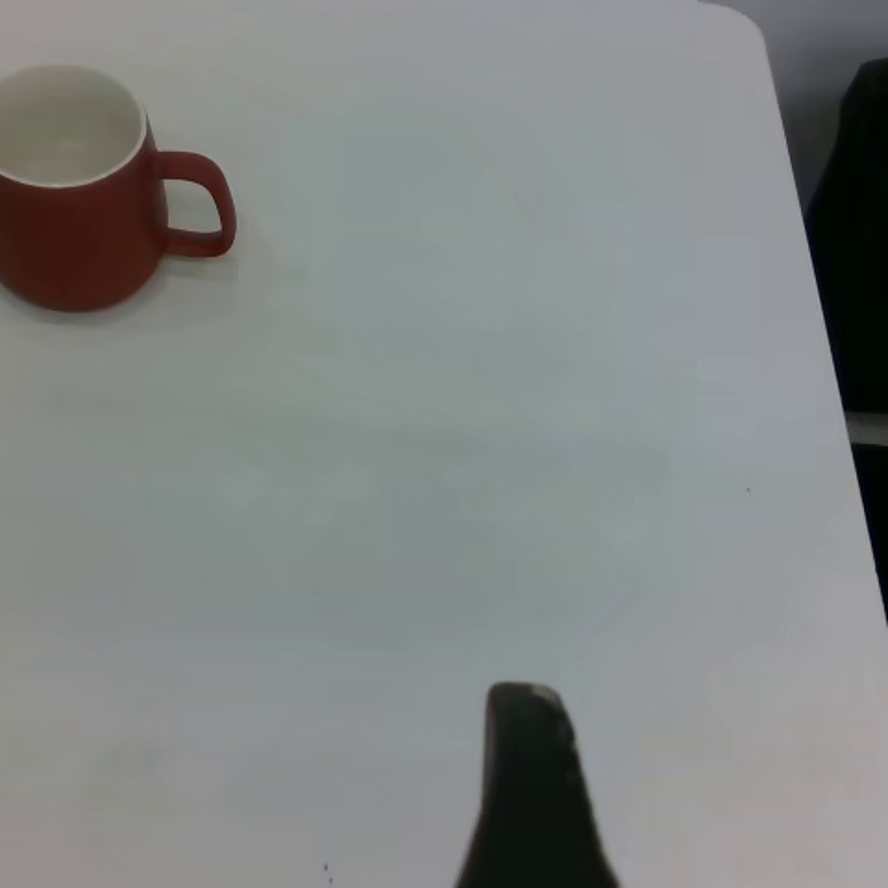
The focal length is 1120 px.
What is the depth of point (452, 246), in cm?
60.1
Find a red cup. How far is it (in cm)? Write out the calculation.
Location: (65, 165)
Opposite edges: (34, 68), (136, 290)
Size in the image = sqrt((136 - 34)**2 + (290 - 68)**2) = 244 px
Actual size ~ 11.4 cm
Distance from the camera = focal length * actual size / size in the image = 1120 * 11.4 / 244 = 52.3 cm
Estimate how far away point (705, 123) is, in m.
0.664
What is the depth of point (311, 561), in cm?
50.3
